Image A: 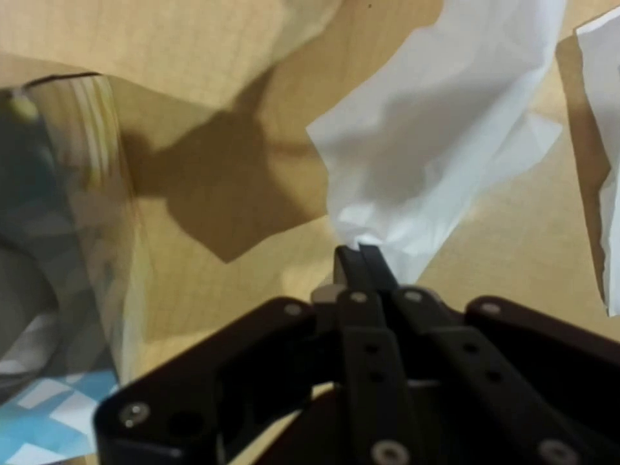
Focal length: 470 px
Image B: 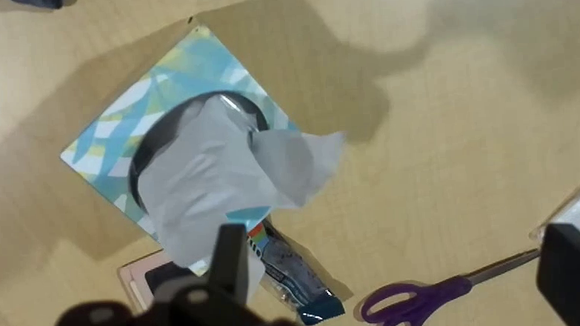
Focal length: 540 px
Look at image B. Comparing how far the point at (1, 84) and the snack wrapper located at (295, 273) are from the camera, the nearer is the point at (1, 84).
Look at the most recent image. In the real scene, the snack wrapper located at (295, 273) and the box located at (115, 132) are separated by 0.236 m, point to point.
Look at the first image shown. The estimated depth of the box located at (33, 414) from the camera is 0.133 m.
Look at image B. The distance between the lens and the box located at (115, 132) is 0.309 m.
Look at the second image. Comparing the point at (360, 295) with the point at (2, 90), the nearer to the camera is the point at (2, 90).
